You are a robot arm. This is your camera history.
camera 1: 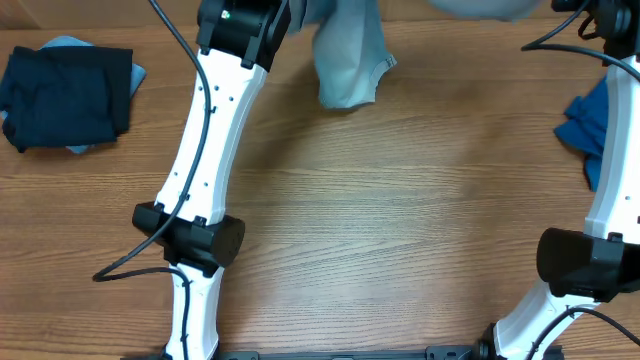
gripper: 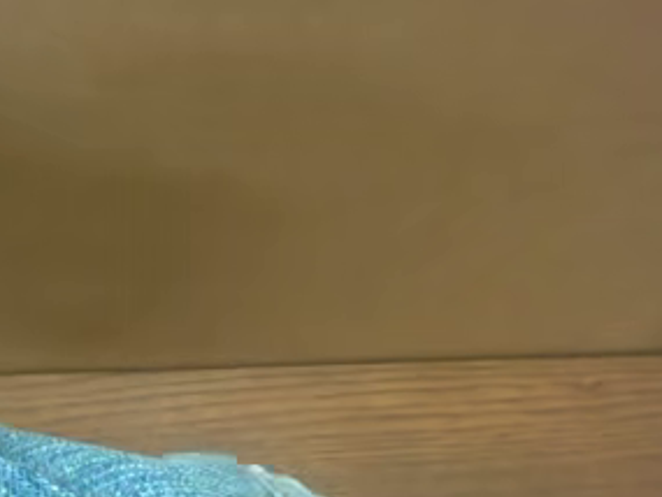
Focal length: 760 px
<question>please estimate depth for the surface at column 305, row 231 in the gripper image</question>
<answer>44.4 centimeters</answer>
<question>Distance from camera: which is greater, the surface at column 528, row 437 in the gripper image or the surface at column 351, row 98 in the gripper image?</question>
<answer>The surface at column 528, row 437 in the gripper image</answer>
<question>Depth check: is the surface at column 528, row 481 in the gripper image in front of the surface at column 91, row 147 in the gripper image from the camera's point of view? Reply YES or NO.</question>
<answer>NO</answer>
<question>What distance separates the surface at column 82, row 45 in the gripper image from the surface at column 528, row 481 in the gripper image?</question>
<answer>41.4 centimeters</answer>
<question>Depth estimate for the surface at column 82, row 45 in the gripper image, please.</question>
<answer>31.6 centimeters</answer>
